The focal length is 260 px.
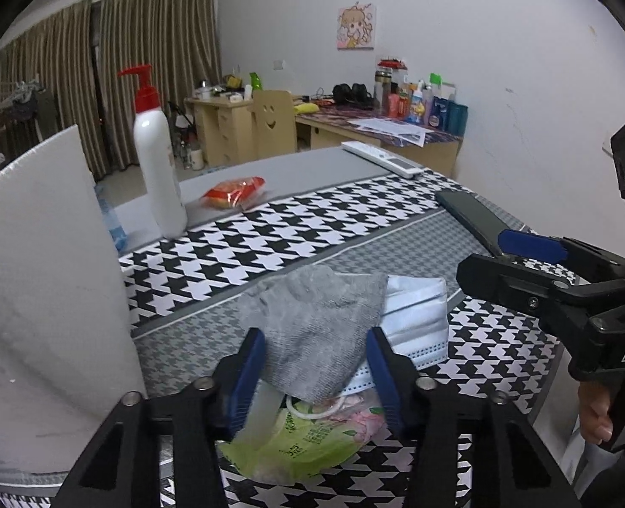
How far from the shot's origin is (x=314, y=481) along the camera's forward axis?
0.335 ft

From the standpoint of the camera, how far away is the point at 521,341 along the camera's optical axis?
16.8cm

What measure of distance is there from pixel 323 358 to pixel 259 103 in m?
1.22

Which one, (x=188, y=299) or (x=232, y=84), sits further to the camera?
(x=232, y=84)

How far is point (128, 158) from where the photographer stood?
2.67 m

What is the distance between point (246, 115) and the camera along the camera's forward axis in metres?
1.49

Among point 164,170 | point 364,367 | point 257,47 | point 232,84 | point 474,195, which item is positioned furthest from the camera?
point 232,84

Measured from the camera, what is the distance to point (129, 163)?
271.6 centimetres

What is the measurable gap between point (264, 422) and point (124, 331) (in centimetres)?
12.0

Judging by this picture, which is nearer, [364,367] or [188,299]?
[364,367]

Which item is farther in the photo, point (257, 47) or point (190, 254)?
point (257, 47)

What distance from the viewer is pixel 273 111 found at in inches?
39.03

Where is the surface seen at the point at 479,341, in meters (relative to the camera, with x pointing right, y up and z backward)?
(0.138, -0.070, -0.174)

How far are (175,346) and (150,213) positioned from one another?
0.756 ft

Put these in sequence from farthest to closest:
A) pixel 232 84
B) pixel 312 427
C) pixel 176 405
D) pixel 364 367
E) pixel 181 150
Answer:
1. pixel 181 150
2. pixel 232 84
3. pixel 364 367
4. pixel 312 427
5. pixel 176 405

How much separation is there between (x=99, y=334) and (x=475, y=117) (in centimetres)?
124.0

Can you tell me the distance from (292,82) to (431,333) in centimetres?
210.4

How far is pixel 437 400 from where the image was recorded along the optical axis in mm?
63

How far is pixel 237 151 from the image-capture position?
1.63 m

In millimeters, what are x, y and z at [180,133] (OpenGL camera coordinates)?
(-1502, 1398, -2470)

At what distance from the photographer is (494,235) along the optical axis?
277 millimetres

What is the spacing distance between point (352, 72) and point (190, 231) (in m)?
1.46

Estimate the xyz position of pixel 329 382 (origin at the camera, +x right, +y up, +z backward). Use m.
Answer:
(0.008, -0.060, -0.112)
